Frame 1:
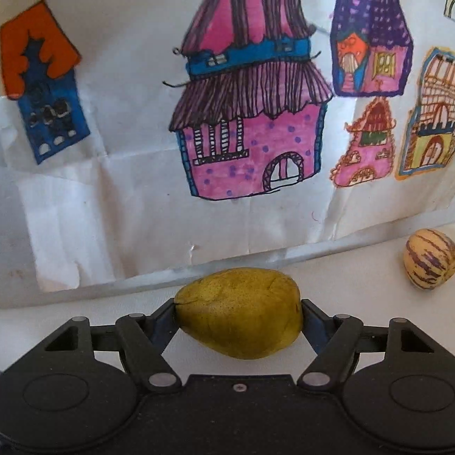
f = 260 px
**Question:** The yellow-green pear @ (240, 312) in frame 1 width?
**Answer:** around 0.061 m

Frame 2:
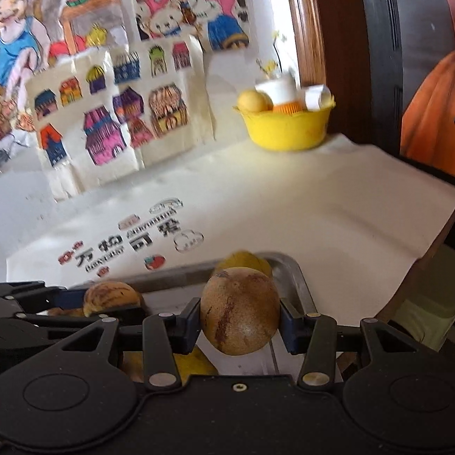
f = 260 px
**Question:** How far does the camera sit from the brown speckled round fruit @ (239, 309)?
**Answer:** around 0.113 m

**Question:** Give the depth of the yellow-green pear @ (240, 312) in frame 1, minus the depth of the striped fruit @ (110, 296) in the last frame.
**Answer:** -0.084 m

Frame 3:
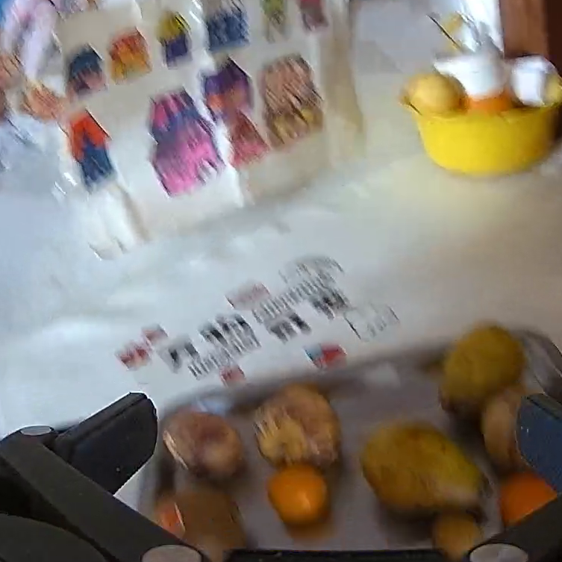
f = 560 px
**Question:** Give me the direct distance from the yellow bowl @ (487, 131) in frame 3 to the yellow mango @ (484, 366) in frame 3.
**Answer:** around 0.355 m

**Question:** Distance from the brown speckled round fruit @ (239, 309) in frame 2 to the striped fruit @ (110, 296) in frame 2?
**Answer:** around 0.136 m

